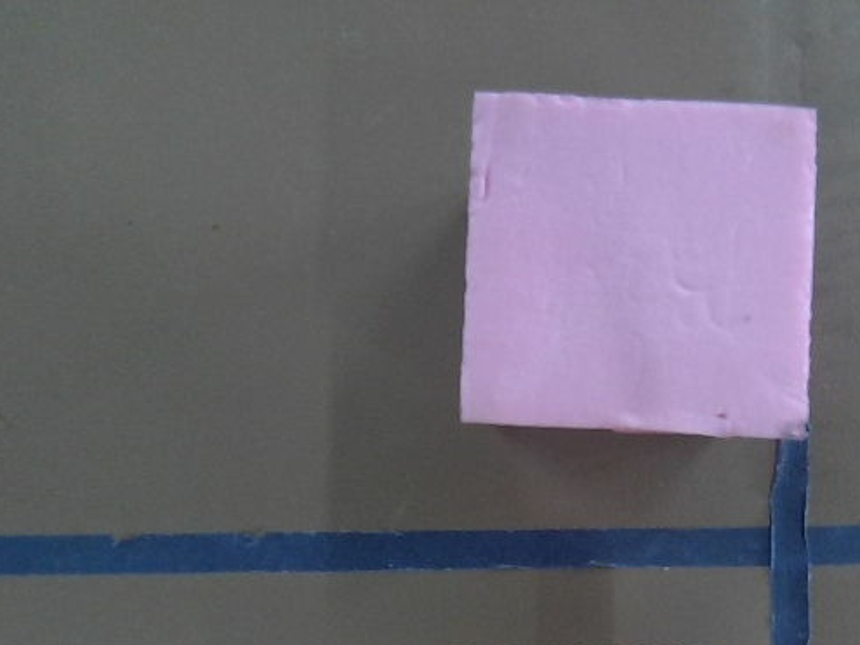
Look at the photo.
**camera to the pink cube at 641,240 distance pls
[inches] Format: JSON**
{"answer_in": 5.7}

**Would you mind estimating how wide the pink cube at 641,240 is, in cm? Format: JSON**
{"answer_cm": 6.1}

